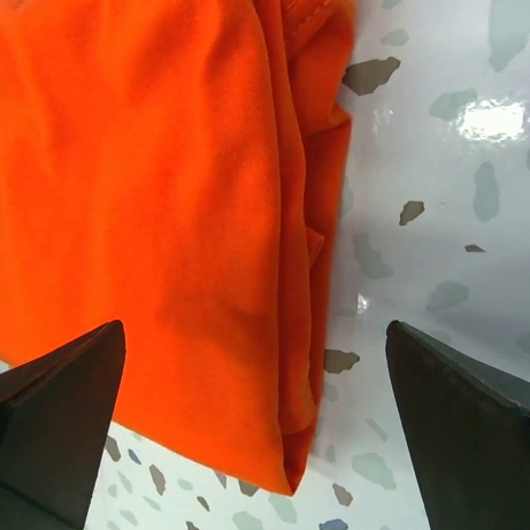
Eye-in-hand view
(1) In which lateral direction, left or right, does the orange cloth @ (148, 143) sit relative to the gripper? Tell me briefly.
Solution: Left, that's it.
(2) Distance from the jaw tips to the orange cloth @ (148, 143) along the approach axis (mm)? Tell me briefly.
Solution: Roughly 49 millimetres.
